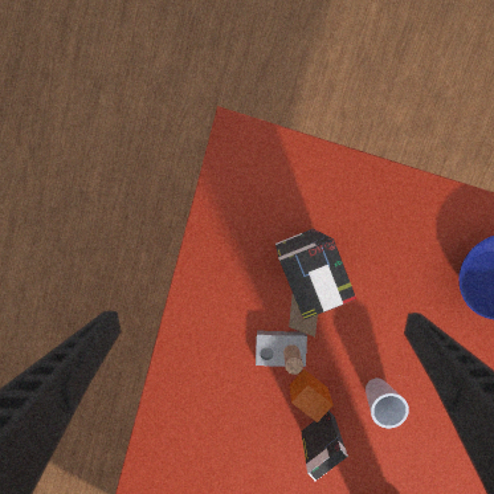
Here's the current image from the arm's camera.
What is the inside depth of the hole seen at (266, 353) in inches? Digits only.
0.4
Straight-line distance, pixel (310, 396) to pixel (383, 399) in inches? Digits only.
5.3
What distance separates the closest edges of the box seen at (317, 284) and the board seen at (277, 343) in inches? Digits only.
2.9
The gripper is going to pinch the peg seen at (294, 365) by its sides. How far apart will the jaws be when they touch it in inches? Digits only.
1.0
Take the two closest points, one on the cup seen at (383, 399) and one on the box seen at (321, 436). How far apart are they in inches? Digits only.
2.2
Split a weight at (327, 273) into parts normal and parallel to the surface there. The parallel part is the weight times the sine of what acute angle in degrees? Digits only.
0
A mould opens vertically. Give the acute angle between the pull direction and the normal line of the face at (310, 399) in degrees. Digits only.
1
